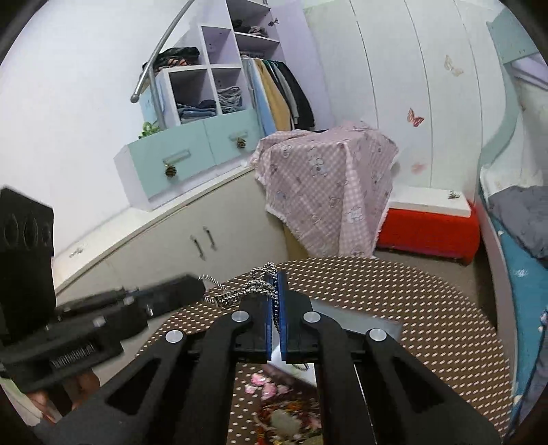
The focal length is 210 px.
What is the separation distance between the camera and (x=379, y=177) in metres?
1.077

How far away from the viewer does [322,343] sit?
0.062 m

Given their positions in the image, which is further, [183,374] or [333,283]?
[333,283]

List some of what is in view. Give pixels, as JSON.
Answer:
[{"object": "silver chain necklace", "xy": [255, 286]}]

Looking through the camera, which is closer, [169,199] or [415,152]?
[169,199]

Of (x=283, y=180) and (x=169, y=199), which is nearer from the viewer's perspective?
(x=169, y=199)

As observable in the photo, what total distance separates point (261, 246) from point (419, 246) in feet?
3.208

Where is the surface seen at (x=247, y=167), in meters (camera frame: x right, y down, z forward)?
(-0.124, -0.269, 0.999)

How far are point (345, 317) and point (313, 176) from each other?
790 mm

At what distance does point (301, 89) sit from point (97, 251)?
146.6cm

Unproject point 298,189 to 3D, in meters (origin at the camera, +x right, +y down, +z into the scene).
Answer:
(0.123, -0.164, 1.009)

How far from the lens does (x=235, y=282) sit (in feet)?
1.280

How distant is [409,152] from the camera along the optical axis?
1.175 metres

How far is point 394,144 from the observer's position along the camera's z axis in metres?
1.123

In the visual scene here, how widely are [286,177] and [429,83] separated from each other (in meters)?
1.150

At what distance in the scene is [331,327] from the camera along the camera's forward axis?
0.070 m

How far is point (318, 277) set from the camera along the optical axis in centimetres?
35.7

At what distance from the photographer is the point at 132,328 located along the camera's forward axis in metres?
0.072
